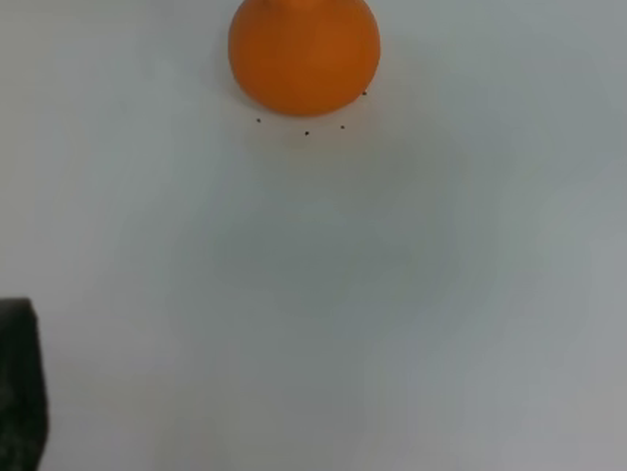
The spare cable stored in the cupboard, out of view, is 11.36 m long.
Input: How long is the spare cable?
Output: 11.36 m
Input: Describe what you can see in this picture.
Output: A rounded, bright orange object sits at the top of the view, cut off by the edge of the frame, with a few tiny dark specks just below it. The rest is mostly a plain, pale surface. A dark shape, probably part of the gripper, shows at the lower left edge.
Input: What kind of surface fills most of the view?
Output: A plain, pale grey-white surface
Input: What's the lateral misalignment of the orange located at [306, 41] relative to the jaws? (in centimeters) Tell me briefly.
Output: Just about 0.8 cm to the left.
